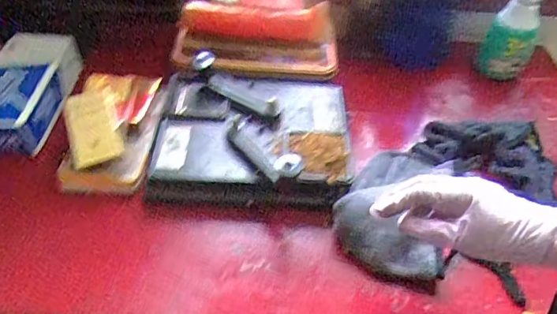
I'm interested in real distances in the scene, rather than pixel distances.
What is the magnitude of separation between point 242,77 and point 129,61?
0.586 ft

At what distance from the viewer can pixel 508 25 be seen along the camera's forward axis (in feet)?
2.278

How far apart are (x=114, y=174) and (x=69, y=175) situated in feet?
0.185

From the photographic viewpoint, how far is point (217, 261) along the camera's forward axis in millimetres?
520

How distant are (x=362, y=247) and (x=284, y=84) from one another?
26.5 centimetres

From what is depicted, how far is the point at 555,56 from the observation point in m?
0.772

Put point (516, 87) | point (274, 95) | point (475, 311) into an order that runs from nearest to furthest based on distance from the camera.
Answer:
point (475, 311) → point (274, 95) → point (516, 87)

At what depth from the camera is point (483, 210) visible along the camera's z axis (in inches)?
15.54

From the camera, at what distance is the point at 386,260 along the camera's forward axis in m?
0.516

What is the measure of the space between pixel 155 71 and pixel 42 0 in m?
0.194

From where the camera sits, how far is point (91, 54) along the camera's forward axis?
2.371ft

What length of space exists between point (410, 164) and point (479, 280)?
0.537 ft

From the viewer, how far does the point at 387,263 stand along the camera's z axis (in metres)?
0.515

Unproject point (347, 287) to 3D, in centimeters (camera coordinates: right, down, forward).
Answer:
(7.4, 14.1, 51.0)

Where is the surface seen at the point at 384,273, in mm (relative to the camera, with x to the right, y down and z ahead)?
(116, 127, 515)

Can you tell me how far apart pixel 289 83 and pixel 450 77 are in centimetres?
25.4

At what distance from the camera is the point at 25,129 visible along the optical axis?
1.928ft

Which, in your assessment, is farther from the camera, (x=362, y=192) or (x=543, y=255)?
(x=362, y=192)

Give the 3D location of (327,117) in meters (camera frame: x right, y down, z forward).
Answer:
(0.065, -0.052, 0.624)

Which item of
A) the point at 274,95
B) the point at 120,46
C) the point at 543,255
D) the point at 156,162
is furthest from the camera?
the point at 120,46

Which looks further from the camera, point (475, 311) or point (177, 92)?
point (177, 92)

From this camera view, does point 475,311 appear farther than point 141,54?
No

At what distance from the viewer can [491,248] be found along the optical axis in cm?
40.1
